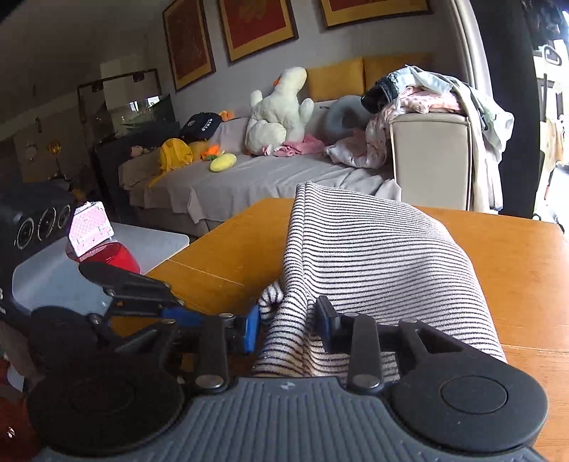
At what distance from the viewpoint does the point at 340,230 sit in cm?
18.0

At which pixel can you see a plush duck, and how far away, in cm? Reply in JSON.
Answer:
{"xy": [281, 110], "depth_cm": 139.2}

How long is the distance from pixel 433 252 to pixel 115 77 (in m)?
3.270

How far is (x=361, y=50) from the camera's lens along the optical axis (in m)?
1.246

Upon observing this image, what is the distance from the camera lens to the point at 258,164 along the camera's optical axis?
1.287 meters

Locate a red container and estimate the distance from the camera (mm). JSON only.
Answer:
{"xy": [117, 256], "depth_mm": 558}

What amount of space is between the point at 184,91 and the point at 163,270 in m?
2.615

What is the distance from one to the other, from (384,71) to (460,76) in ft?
1.710

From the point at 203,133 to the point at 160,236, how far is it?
1390mm

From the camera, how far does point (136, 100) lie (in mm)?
2307

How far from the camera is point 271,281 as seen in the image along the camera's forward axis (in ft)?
0.977

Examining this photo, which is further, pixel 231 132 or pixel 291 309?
pixel 231 132

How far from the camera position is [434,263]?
0.152m

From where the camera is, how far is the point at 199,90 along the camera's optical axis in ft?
7.026

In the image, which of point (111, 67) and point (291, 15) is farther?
point (111, 67)

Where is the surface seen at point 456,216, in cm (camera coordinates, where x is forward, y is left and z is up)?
(34.3, -25.6, 3.7)

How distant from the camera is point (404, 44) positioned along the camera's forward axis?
1.079 m

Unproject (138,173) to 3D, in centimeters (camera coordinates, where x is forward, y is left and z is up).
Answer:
(199.5, 129.8, 58.7)

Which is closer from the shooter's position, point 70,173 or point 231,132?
point 231,132

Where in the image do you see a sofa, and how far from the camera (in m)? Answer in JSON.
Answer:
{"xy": [249, 171], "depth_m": 1.241}

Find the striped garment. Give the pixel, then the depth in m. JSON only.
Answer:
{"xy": [373, 256], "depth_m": 0.163}
